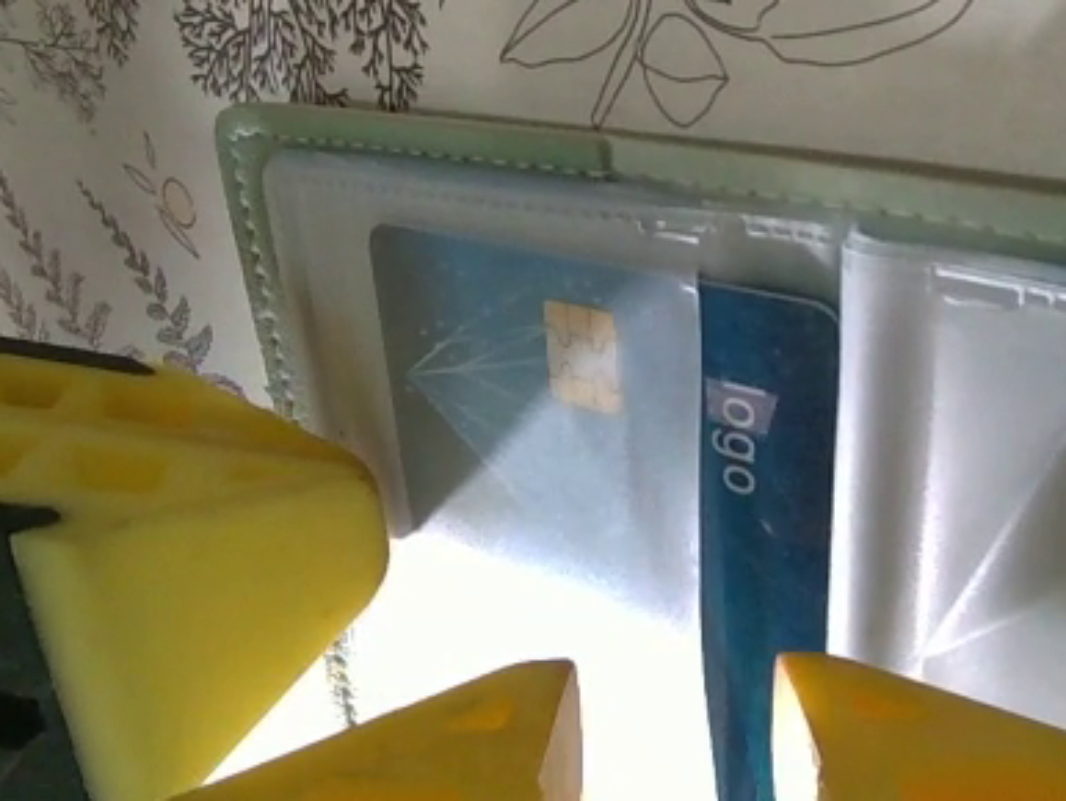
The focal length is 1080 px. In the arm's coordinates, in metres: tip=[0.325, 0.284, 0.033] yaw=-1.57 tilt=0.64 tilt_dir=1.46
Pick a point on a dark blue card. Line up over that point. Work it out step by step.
Dark blue card: at (766, 465)
Where the gripper would land: (750, 636)
Gap right in the image ≈ 0.000 m
Gap up in the image ≈ 0.018 m
Image right, in the arm's axes = (cos(yaw), sin(yaw)) = (cos(-1.57), sin(-1.57)) = (0.001, -1.000)
Image up, in the arm's axes = (-sin(yaw), cos(yaw)) = (1.000, 0.001)
Move = gap right × image right + gap up × image up = 0.000 × (0.001, -1.000) + 0.018 × (1.000, 0.001) = (0.018, 0.000) m
Target = tip + move = (0.325, 0.284) + (0.018, 0.000) = (0.343, 0.284) m
Distance to move = √(0.018² + 0.000²) = 0.018 m
Lined up before moving (within 0.02 m)? 0.018 < 0.02, so yes
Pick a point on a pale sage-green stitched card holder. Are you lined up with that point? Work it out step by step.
Pale sage-green stitched card holder: at (603, 153)
Where the gripper would land: (750, 636)
Gap right in the image ≈ -0.022 m
Gap up in the image ≈ 0.043 m
Image right, in the arm's axes = (cos(yaw), sin(yaw)) = (cos(-1.57), sin(-1.57)) = (0.001, -1.000)
Image up, in the arm's axes = (-sin(yaw), cos(yaw)) = (1.000, 0.001)
Move = gap right × image right + gap up × image up = -0.022 × (0.001, -1.000) + 0.043 × (1.000, 0.001) = (0.043, 0.022) m
Target = tip + move = (0.325, 0.284) + (0.043, 0.022) = (0.368, 0.306) m
Distance to move = √(0.043² + 0.022²) = 0.048 m
Lined up (within 0.02 m)? 0.048 ≥ 0.02, so no
